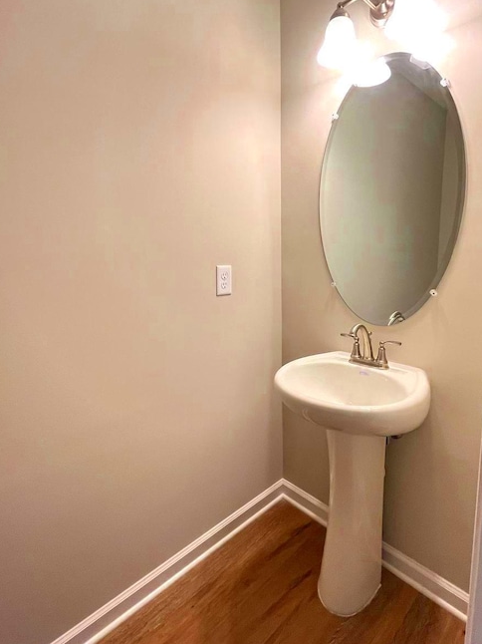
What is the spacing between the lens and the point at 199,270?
139cm

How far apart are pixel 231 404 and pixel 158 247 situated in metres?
0.76

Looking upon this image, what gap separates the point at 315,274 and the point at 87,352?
96 cm

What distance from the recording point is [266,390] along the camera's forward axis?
1757 millimetres

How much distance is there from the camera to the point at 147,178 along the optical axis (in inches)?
46.9

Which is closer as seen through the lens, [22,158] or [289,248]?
[22,158]

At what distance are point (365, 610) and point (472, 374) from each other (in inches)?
37.3

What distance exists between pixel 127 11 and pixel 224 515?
6.41 feet

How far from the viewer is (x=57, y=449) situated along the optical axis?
1150 millimetres

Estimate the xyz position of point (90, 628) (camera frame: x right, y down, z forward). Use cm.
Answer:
(-49, 100, 129)

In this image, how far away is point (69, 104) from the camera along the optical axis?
101 centimetres

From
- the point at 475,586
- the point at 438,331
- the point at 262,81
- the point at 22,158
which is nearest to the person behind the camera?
the point at 475,586

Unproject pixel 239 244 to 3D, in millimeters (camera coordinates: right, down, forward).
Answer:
(-2, -337, 1507)

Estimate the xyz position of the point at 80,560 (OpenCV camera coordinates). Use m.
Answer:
(-0.51, 0.76, 1.25)

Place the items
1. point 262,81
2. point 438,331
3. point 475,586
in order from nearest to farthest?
point 475,586 < point 438,331 < point 262,81

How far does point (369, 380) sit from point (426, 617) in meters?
0.85

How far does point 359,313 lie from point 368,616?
3.57 ft

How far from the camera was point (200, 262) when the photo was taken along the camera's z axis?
4.54 ft

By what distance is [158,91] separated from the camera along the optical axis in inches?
46.0

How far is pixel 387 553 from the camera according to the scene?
1493 mm

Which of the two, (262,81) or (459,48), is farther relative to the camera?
(262,81)

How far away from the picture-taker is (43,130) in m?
0.98
